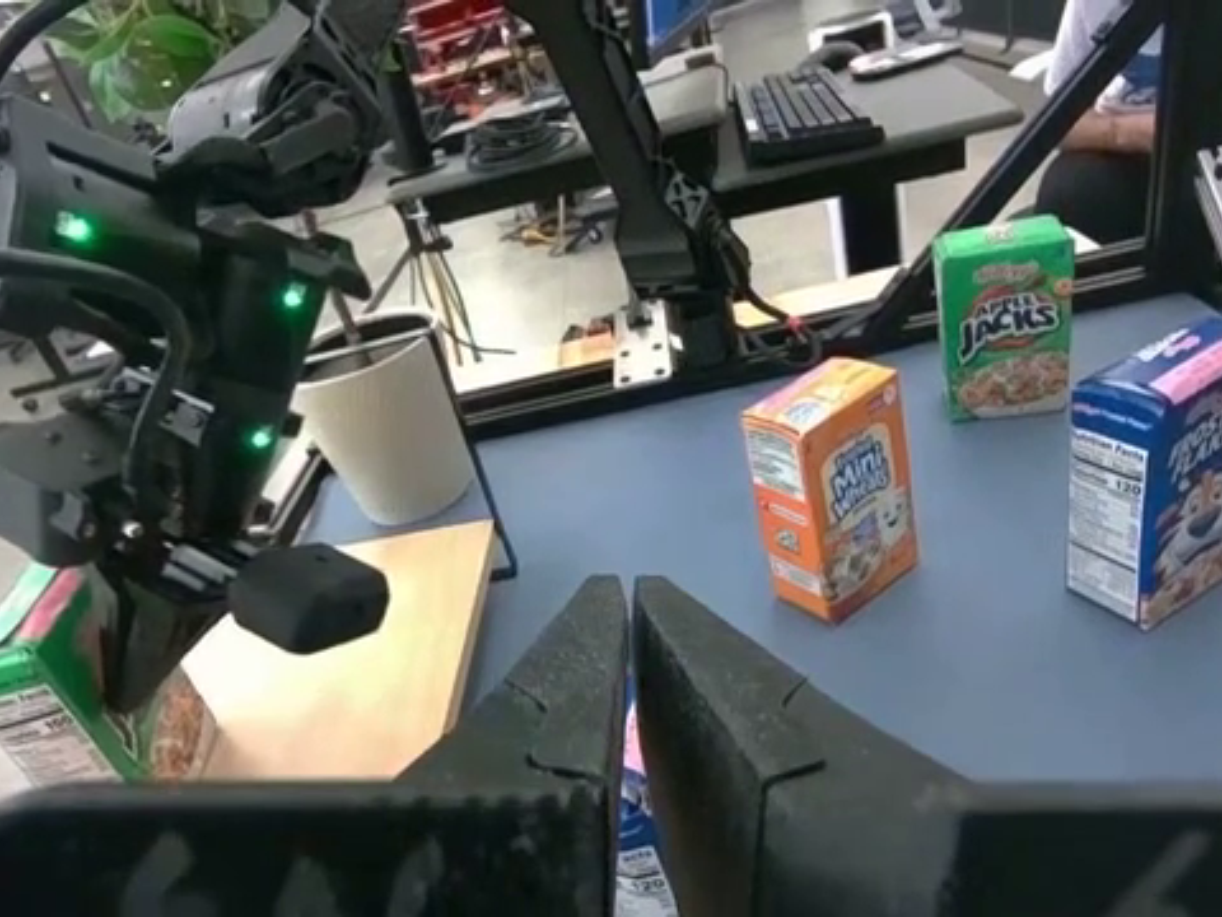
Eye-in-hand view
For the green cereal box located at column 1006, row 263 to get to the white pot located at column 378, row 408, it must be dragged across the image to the left.
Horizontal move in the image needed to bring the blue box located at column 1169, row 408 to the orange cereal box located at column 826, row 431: left.
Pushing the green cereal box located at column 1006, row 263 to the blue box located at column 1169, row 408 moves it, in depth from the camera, closer
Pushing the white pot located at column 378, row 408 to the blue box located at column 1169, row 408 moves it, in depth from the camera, closer
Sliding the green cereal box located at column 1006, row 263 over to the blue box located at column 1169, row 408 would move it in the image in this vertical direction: down.
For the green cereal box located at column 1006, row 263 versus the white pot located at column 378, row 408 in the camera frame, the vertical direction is up.
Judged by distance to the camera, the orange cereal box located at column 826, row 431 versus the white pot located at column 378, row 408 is closer.
